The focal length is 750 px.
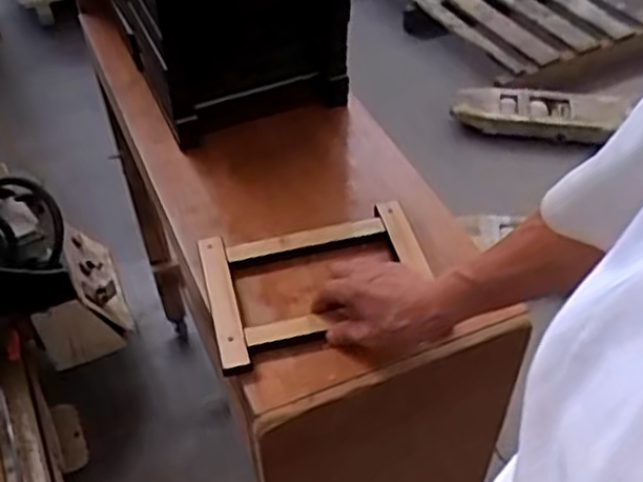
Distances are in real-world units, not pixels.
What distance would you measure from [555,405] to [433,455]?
1.987 feet

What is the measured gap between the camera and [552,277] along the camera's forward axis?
0.619m

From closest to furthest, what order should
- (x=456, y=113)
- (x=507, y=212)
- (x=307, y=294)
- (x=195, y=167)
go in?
(x=307, y=294) → (x=195, y=167) → (x=507, y=212) → (x=456, y=113)

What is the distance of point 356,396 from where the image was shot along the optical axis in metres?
0.737

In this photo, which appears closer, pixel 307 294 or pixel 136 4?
pixel 307 294

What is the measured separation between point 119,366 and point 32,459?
1.508 feet

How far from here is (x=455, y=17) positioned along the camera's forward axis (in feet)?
8.844

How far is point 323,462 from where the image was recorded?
80.0cm

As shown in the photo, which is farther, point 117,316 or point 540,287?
point 117,316

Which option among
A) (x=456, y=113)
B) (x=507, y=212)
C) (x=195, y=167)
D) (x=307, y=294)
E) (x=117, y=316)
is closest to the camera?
(x=307, y=294)

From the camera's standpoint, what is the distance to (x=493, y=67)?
254.4 centimetres

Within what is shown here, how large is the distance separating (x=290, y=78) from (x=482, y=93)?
1.541 m

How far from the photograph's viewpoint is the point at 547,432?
0.356 m

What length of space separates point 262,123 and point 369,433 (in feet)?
1.462

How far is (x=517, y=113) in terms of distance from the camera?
238.5cm

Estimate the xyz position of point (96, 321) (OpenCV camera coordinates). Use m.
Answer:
(-0.507, 0.181, 1.666)

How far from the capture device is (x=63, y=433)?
1690 mm

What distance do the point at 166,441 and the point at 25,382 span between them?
0.365 meters

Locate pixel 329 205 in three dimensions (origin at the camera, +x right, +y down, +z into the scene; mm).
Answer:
(10, -46, 995)

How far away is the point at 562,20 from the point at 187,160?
6.989 feet

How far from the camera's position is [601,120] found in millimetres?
2435

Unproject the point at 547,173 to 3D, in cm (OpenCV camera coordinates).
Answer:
(65.4, -19.5, 220.1)

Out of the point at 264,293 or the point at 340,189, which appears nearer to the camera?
the point at 264,293
